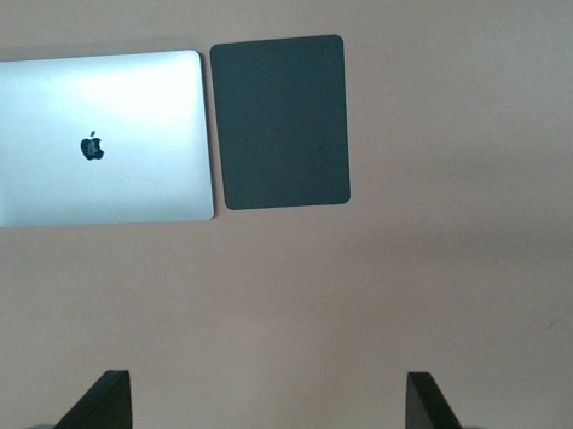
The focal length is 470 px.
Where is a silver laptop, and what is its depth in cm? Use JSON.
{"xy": [91, 140], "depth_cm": 59.7}
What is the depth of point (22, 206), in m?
0.626
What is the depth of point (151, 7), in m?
0.564
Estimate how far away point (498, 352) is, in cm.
65.0
